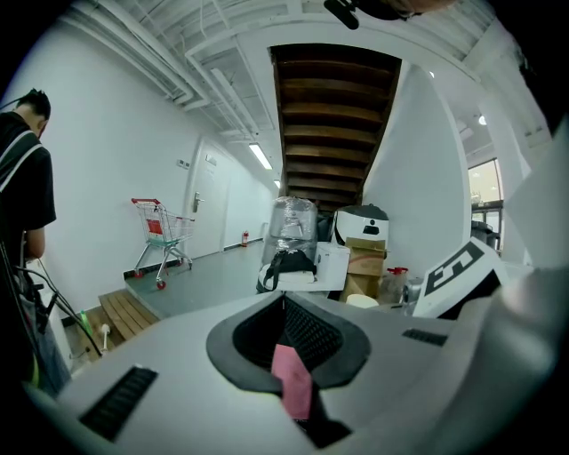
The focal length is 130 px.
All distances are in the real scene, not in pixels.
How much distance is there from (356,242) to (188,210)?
88.77 inches

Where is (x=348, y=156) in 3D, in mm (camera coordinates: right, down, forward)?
(878, -941, 1596)

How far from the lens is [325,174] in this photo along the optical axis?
6.333 feet

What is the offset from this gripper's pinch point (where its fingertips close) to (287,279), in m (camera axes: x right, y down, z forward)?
(0.020, 0.328, 0.822)

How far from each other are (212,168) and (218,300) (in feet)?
7.195

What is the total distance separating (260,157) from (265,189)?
212.9cm

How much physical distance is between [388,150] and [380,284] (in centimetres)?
159.5

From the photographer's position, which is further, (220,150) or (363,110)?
(220,150)

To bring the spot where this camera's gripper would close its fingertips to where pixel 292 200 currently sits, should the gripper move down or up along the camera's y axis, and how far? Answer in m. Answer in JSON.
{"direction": "up", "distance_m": 0.328}

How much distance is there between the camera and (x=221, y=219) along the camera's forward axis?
273.7 centimetres

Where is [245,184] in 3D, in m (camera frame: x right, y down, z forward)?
(-1.036, -1.158, 3.536)

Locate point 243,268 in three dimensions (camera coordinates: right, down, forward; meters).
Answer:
(-0.675, 0.706, 2.144)

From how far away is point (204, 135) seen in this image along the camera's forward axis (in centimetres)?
181.8

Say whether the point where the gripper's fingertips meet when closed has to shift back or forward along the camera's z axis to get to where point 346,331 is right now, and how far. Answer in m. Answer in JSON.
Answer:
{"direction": "back", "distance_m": 0.055}

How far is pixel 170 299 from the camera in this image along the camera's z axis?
3.229 feet

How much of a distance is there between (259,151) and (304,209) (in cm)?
200.8

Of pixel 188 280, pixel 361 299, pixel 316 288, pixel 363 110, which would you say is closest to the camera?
pixel 361 299

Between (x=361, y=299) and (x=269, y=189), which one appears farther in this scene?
(x=269, y=189)

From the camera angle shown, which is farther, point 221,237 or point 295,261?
point 221,237

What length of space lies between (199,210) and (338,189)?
7.731 feet

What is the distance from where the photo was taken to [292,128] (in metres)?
1.488

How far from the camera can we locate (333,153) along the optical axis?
63.95 inches

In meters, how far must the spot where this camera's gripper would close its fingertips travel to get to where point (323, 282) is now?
0.955

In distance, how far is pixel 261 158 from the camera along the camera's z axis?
2.905 m

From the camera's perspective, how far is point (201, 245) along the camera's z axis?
2.206 m

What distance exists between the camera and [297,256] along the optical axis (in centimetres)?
103.9

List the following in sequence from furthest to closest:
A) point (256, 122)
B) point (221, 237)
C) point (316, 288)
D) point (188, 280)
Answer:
point (221, 237) → point (256, 122) → point (188, 280) → point (316, 288)
